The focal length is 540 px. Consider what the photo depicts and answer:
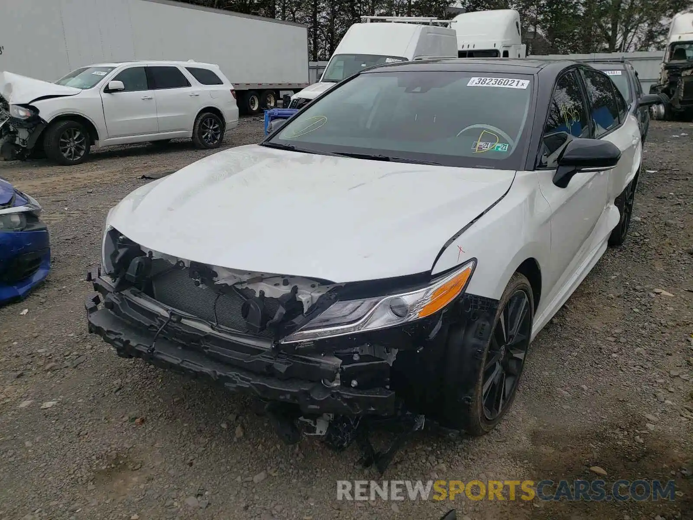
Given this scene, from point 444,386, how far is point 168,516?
122 centimetres

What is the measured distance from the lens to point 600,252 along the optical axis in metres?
4.23

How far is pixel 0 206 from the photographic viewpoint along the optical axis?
384cm

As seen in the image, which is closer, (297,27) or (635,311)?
(635,311)

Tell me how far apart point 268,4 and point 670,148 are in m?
26.5

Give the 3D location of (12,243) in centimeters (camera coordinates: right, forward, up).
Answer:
(-231, 372, 11)

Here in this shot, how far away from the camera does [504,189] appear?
254cm

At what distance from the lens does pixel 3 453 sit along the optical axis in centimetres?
248

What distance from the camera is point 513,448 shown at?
2.57m

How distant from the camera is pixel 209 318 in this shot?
2.26m

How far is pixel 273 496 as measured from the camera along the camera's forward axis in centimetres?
226

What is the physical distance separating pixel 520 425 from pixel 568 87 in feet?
7.21

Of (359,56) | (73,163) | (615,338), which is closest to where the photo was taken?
(615,338)

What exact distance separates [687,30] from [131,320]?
19.2 m

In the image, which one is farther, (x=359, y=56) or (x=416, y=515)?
(x=359, y=56)

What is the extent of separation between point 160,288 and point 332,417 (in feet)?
3.13

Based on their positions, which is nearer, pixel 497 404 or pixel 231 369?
pixel 231 369

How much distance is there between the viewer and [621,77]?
7.28 metres

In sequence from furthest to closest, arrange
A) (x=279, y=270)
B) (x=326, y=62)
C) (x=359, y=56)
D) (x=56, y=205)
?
(x=326, y=62), (x=359, y=56), (x=56, y=205), (x=279, y=270)

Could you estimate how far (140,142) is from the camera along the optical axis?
34.8ft

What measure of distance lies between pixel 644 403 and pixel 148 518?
8.34 ft

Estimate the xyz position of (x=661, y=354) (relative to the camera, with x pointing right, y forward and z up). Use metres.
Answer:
(1.99, 3.41, -0.60)

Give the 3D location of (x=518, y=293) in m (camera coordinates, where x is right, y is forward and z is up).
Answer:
(0.81, 2.54, -0.16)
